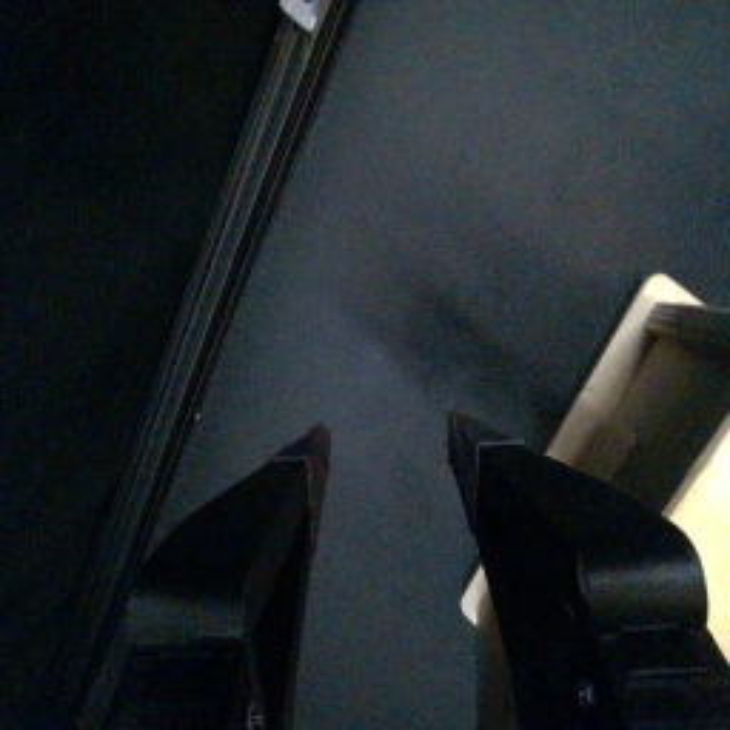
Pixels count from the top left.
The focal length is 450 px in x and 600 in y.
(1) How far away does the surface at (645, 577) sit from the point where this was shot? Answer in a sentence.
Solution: In this image, the depth of the surface at (645, 577) is roughly 2.7 inches.
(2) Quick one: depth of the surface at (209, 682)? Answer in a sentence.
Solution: The surface at (209, 682) has a depth from the camera of 2.7 inches.
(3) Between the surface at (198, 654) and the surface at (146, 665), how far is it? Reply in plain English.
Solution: Straight-line distance, the surface at (146, 665) to the surface at (198, 654): 0.3 inches.
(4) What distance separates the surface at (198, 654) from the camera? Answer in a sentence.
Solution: The distance from the camera to the surface at (198, 654) is 2.7 inches.
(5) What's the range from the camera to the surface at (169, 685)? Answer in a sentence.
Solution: The distance from the camera to the surface at (169, 685) is 2.7 inches.
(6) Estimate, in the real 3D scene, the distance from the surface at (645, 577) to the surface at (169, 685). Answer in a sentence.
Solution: Taking depth into account, the surface at (645, 577) and the surface at (169, 685) are 3.0 inches apart.
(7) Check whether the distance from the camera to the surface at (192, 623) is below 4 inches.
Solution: yes
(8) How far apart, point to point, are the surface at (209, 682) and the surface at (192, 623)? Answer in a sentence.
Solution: The real-world distance between the surface at (209, 682) and the surface at (192, 623) is approximately 0.3 inches.
